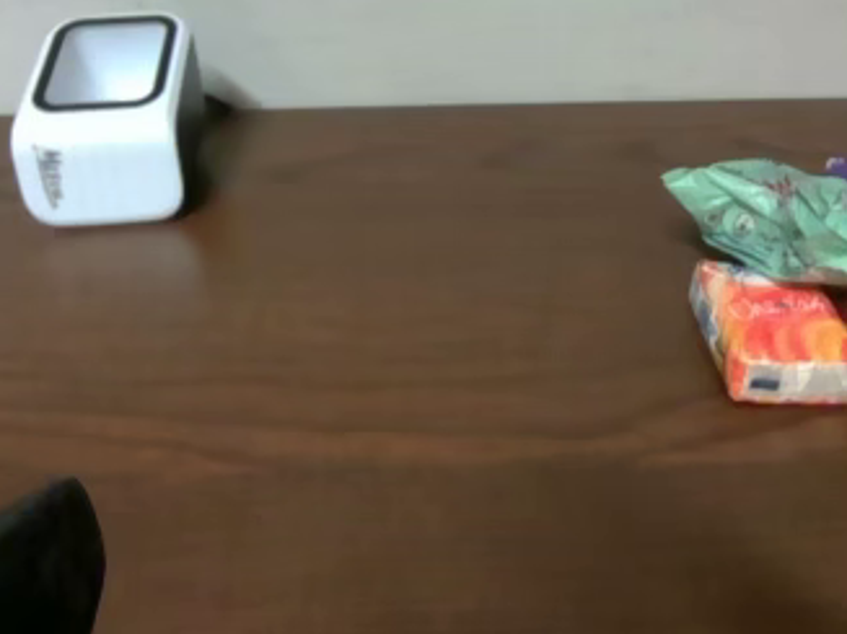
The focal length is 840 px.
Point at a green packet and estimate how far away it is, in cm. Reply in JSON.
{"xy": [783, 218], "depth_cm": 37.6}
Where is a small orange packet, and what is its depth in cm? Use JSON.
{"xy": [773, 327], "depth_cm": 34.5}
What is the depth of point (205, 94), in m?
0.606
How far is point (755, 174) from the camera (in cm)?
40.0
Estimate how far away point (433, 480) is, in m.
0.315
